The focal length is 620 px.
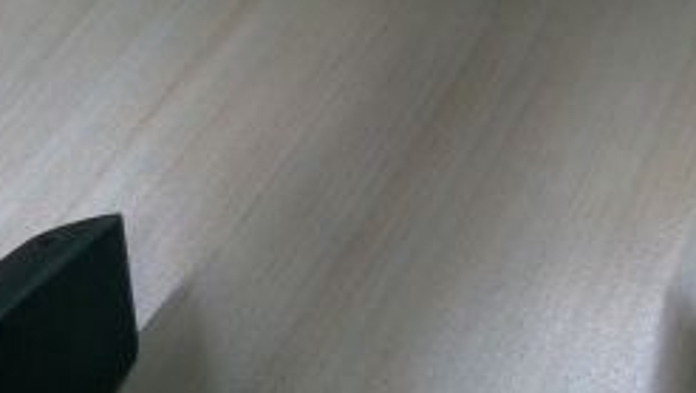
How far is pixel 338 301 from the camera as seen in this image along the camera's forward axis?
10.2 cm

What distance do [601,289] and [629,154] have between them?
1.11 inches

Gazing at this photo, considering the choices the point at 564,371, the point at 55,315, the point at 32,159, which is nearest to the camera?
the point at 55,315

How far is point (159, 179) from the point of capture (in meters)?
0.114

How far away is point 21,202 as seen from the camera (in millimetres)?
112

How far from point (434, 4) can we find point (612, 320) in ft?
0.241

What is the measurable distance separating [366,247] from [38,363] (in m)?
0.055

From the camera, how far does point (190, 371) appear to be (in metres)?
0.098

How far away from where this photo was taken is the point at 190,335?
3.96 inches

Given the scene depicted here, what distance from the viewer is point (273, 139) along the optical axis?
4.58 inches

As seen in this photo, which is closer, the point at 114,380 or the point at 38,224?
the point at 114,380

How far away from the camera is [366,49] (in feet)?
0.411

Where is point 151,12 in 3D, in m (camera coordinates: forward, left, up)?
(0.132, 0.041, 0.039)

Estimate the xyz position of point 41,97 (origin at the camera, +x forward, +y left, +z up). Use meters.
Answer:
(0.123, 0.060, 0.019)

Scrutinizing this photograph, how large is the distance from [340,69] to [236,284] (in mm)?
48

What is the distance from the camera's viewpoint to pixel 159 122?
0.390 feet

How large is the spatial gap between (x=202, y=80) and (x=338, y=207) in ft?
0.129

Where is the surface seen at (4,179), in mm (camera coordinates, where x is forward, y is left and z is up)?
(115, 63, 3)

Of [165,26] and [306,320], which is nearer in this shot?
[306,320]

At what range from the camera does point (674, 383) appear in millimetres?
94

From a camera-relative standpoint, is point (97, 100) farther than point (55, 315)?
Yes

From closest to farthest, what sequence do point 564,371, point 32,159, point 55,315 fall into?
point 55,315 → point 564,371 → point 32,159

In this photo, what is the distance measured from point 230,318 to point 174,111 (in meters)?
0.043
